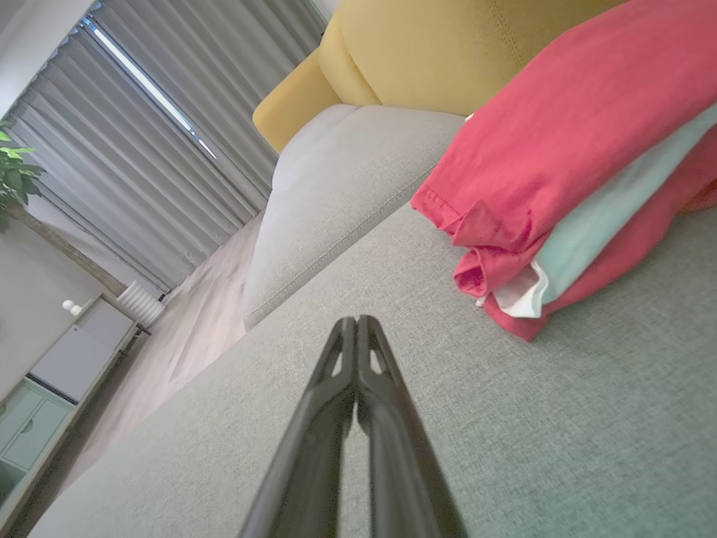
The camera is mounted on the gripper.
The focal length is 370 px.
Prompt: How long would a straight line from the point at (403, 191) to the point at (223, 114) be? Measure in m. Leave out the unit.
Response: 3.30

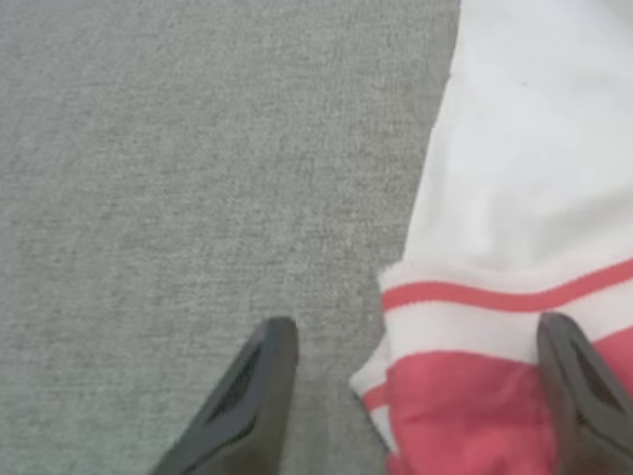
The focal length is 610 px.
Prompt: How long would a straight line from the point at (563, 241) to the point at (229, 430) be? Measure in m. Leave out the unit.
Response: 0.07

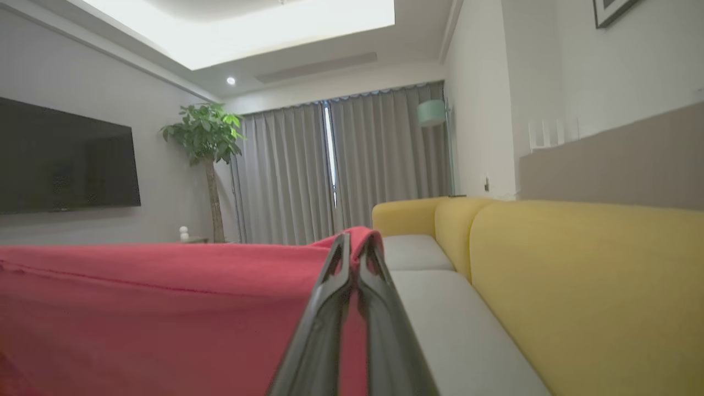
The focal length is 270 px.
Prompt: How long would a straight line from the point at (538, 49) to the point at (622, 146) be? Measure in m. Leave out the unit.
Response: 0.96

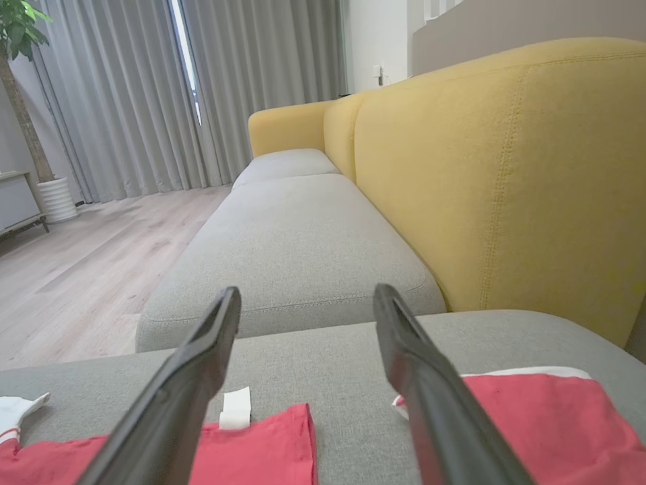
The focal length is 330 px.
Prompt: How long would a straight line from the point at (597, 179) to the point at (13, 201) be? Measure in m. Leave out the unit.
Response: 3.12

